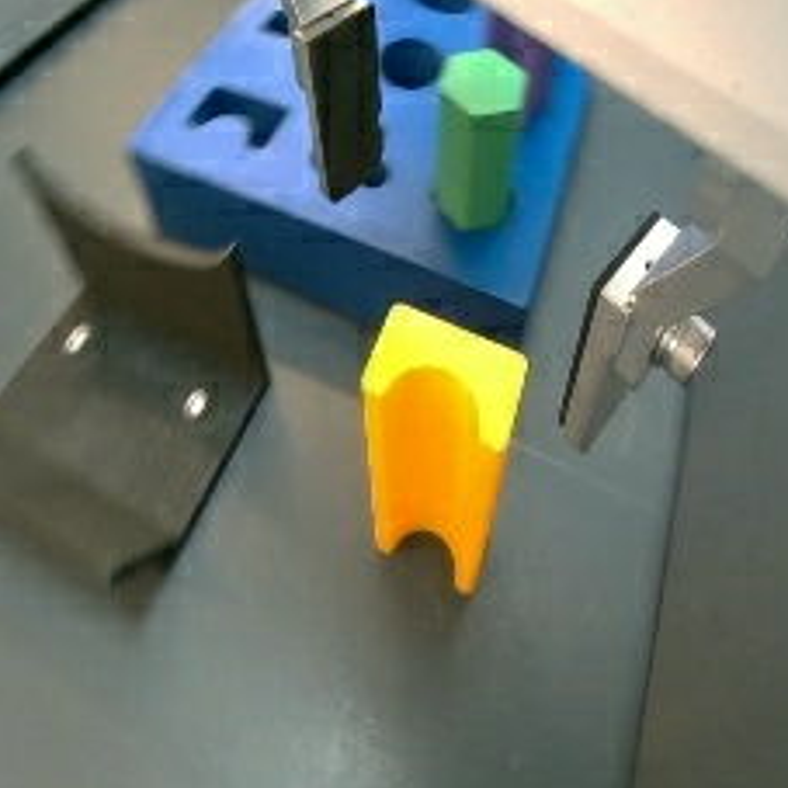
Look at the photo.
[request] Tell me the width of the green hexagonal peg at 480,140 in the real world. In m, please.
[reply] I'd say 0.035 m.
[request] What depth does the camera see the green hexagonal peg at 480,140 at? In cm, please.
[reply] Roughly 24.0 cm.
